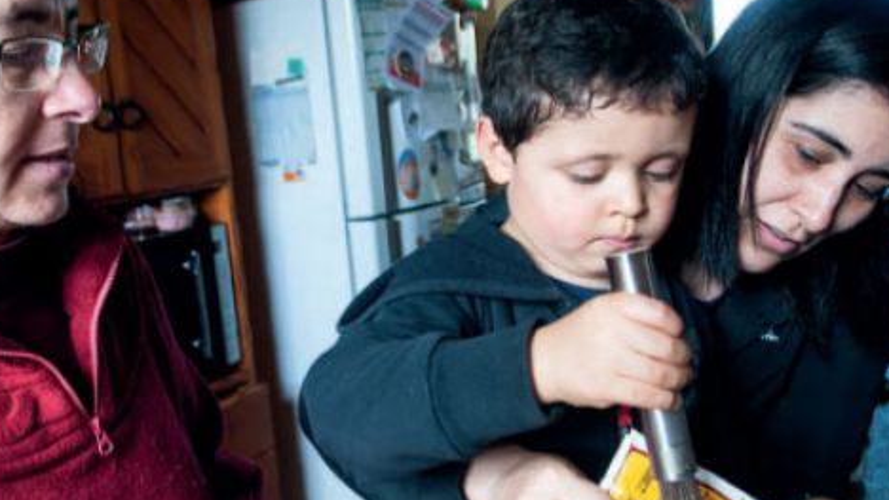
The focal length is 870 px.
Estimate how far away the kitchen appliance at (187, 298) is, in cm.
209.4
